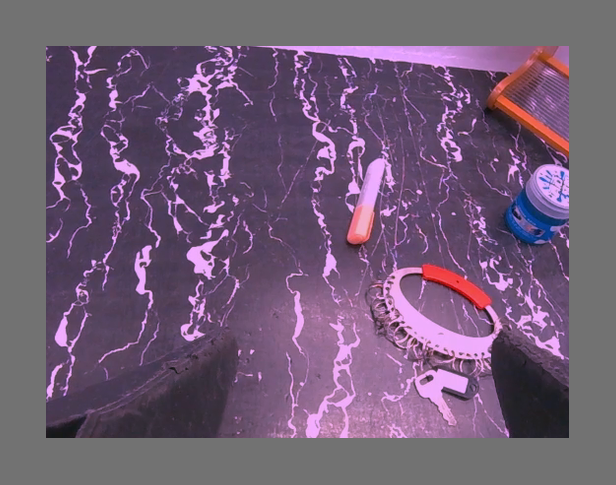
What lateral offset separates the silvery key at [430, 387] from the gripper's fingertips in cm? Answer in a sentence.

The side-to-side move that centers the gripper on the silvery key at [430, 387] is 5.8 centimeters to the right.

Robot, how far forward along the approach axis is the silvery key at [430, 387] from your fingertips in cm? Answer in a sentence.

The approach-axis offset between the TCP and the silvery key at [430, 387] is 9.9 centimeters.

